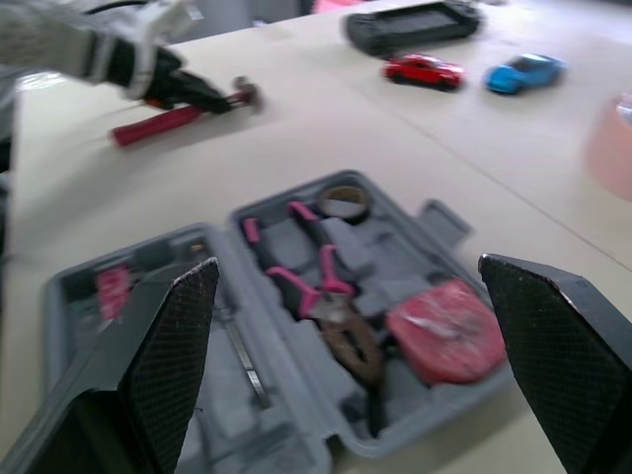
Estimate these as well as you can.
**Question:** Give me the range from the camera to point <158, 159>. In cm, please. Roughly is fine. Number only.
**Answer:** 40

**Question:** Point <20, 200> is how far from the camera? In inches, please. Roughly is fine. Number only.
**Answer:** 15

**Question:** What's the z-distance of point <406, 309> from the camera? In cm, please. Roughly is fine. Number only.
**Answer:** 23

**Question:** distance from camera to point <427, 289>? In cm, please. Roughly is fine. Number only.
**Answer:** 24

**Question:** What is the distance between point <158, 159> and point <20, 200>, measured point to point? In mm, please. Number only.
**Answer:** 134

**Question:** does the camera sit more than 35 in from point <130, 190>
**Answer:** nope

